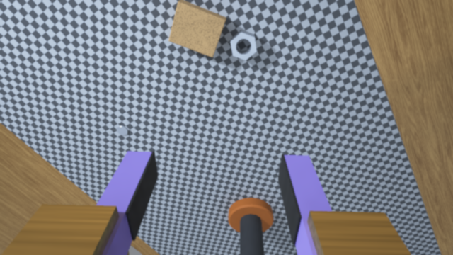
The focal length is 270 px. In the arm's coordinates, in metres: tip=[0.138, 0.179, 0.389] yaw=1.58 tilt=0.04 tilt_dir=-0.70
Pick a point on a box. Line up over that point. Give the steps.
Box: at (196, 28)
Going straight down, the gripper lands at: (234, 17)
Error right in the picture ≈ -0.047 m
Error up in the picture ≈ -0.011 m
Picture right, in the arm's axes = (cos(yaw), sin(yaw)) = (cos(1.58), sin(1.58)) = (-0.009, 1.000)
Picture up, in the arm's axes = (-sin(yaw), cos(yaw)) = (-1.000, -0.009)
Move = error right × picture right + error up × picture up = -0.047 × (-0.009, 1.000) + (-0.011) × (-1.000, -0.009) = (0.011, -0.047) m
Goal = tip + move = (0.138, 0.179) + (0.011, -0.047) = (0.149, 0.132) m
Distance to move = √(0.011² + (-0.047)²) = 0.048 m
Lined up before the move (within 0.02 m)? 0.048 ≥ 0.02, so no
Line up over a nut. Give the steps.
Nut: at (245, 52)
Going straight down, the gripper lands at: (234, 17)
Error right in the picture ≈ 0.017 m
Error up in the picture ≈ -0.042 m
Picture right, in the arm's axes = (cos(yaw), sin(yaw)) = (cos(1.58), sin(1.58)) = (-0.009, 1.000)
Picture up, in the arm's axes = (-sin(yaw), cos(yaw)) = (-1.000, -0.009)
Move = error right × picture right + error up × picture up = 0.017 × (-0.009, 1.000) + (-0.042) × (-1.000, -0.009) = (0.042, 0.017) m
Goal = tip + move = (0.138, 0.179) + (0.042, 0.017) = (0.180, 0.196) m
Distance to move = √(0.042² + 0.017²) = 0.045 m
Lined up before the move (within 0.02 m)? 0.045 ≥ 0.02, so no
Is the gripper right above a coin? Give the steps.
Coin: at (122, 130)
Going straight down, the gripper lands at: (234, 17)
Error right in the picture ≈ -0.183 m
Error up in the picture ≈ -0.182 m
Picture right, in the arm's axes = (cos(yaw), sin(yaw)) = (cos(1.58), sin(1.58)) = (-0.009, 1.000)
Picture up, in the arm's axes = (-sin(yaw), cos(yaw)) = (-1.000, -0.009)
Move = error right × picture right + error up × picture up = -0.183 × (-0.009, 1.000) + (-0.182) × (-1.000, -0.009) = (0.184, -0.181) m
Goal = tip + move = (0.138, 0.179) + (0.184, -0.181) = (0.322, -0.002) m
Distance to move = √(0.184² + (-0.181)²) = 0.258 m
Lined up (within 0.02 m)? 0.258 ≥ 0.02, so no
